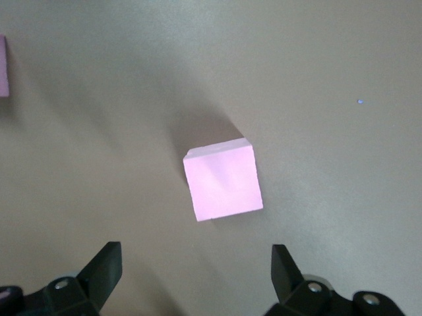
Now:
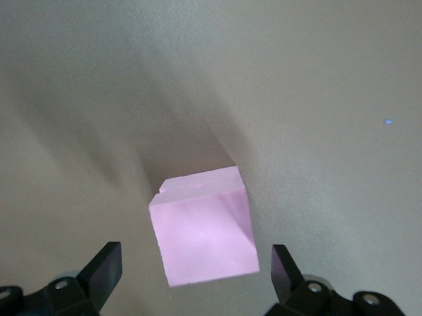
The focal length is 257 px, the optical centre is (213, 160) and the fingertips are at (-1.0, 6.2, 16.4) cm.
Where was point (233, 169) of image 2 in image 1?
[242, 139]
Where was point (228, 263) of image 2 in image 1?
[240, 203]
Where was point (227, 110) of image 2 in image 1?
[236, 94]
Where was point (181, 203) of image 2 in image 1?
[207, 157]
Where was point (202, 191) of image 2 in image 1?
[221, 150]
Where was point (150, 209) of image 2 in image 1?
[184, 162]
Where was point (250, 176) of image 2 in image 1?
[255, 145]
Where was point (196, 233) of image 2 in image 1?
[218, 180]
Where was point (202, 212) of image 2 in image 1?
[222, 164]
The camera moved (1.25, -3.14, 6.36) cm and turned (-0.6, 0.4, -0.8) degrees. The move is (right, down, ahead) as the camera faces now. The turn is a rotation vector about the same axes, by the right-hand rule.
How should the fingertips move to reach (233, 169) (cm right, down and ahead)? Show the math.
In image 1: (242, 139)
Lens distortion: small
Without the rotation = (242, 139) rotated by (0.6, -0.4, 0.8) degrees = (241, 137)
Disparity in y = 137 - 169 = -32 px
Pixels from centre = 137 - 160 = -23 px
Depth = (focal length * move down - pixels from centre * move ahead) / disparity = (257 * (-3.14) - (-23) * 6.36) / (-32) = (-806.98 - (-146.28)) / (-32) = -660.7 / (-32) = 20.6 cm
Right of the camera = (x - centre x) * depth / focal length = (233 - 213) * 20.6 / 257 = 1.6 cm
Down from the camera = (y - centre y) * depth / focal length = (169 - 160) * 20.6 / 257 = 0.7 cm
From the fingertips = (right, down, depth) - fingertips = (1.6, 0.7, 20.6) - (-1.0, 6.2, 16.4) = (2.6, -5.5, 4.2) cm
If I closed now, would that point be between the fingertips? no
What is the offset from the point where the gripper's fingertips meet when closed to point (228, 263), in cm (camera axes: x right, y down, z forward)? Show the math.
In image 1: (240, 203)
Lens distortion: small
Without the rotation = (240, 203) rotated by (0.6, -0.4, 0.8) degrees = (238, 201)
Disparity in y = 201 - 263 = -62 px
Pixels from centre = 201 - 160 = 41 px
Depth = (focal length * move down - pixels from centre * move ahead) / disparity = (257 * (-3.14) - 41 * 6.36) / (-62) = (-806.98 - 260.76) / (-62) = -1067.74 / (-62) = 17.2 cm
Right of the camera = (x - centre x) * depth / focal length = (228 - 213) * 17.2 / 257 = 1.0 cm
Down from the camera = (y - centre y) * depth / focal length = (263 - 160) * 17.2 / 257 = 6.9 cm
From the fingertips = (right, down, depth) - fingertips = (1.0, 6.9, 17.2) - (-1.0, 6.2, 16.4) = (2.0, 0.7, 0.8) cm
If I closed now, would that point be between the fingertips? maybe
